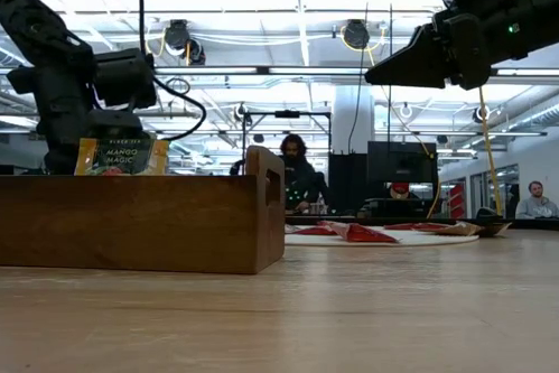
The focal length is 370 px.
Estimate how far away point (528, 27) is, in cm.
31.4
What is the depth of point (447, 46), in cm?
27.0
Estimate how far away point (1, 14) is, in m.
0.403
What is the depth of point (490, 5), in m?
0.322
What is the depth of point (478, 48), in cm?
26.7
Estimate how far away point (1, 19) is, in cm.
40.2
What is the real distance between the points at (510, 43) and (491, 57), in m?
0.019
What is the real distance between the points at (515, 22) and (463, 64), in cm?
8.9
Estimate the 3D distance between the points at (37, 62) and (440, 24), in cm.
46.4
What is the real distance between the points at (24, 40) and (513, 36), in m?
0.509
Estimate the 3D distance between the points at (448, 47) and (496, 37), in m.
0.082
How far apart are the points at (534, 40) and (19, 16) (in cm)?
53.7
